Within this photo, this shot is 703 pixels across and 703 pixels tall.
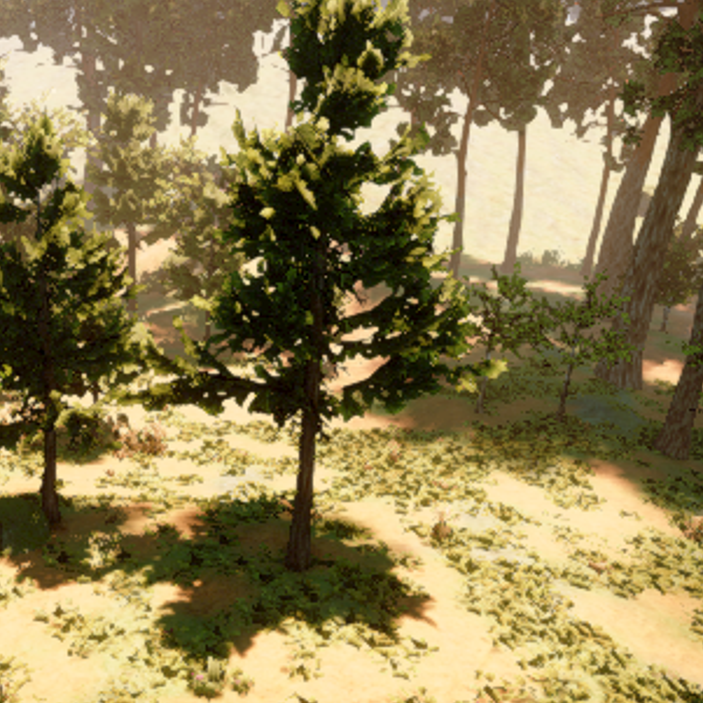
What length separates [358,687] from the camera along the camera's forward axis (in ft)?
41.7

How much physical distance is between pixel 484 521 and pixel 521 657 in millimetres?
5609

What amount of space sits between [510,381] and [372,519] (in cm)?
1775

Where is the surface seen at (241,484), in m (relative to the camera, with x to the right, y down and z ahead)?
(-3.28, 3.89, 21.42)

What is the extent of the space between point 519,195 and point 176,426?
3993 cm

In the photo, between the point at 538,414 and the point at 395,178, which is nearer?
the point at 395,178

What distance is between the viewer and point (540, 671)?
45.1 feet

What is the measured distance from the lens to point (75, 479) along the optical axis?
2051 centimetres

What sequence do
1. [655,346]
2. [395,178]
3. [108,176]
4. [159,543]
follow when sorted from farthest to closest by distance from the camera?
1. [108,176]
2. [655,346]
3. [159,543]
4. [395,178]

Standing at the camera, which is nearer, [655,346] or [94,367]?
[94,367]

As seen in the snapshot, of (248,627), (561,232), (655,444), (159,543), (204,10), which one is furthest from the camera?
(561,232)

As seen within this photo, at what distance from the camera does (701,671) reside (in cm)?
1452

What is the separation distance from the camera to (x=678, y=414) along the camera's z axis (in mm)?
27227

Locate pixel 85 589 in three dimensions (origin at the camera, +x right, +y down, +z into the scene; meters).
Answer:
(-5.43, 4.83, 14.44)

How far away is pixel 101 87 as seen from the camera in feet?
215

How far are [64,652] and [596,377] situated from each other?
27.8 metres

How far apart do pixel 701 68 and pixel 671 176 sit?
7760 millimetres

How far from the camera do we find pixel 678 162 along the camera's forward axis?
33.6 m

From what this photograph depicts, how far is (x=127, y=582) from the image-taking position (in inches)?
575

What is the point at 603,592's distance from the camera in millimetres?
16882

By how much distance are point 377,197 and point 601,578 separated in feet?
205

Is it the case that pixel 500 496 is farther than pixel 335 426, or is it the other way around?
pixel 335 426

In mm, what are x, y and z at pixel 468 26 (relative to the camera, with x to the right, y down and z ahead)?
(6761, -19754, 47435)
